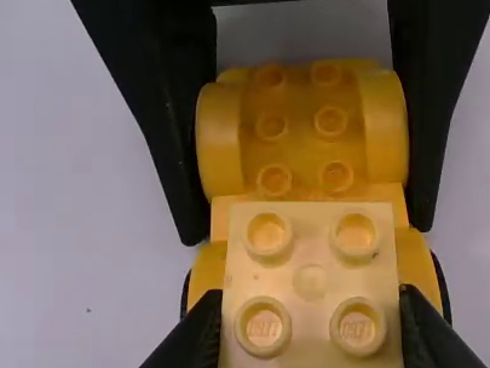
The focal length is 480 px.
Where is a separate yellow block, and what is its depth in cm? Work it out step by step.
Position in the image: (311, 338)
Edge pixels: (223, 314), (398, 314)
Apparent size = 398 - 223 = 175 px
Physical size ~ 3.1 cm
Depth = focal length * physical size / apparent size = 480 * 3.1 / 175 = 8.5 cm
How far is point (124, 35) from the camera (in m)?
0.10
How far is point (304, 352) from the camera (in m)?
0.08
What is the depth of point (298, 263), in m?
0.09
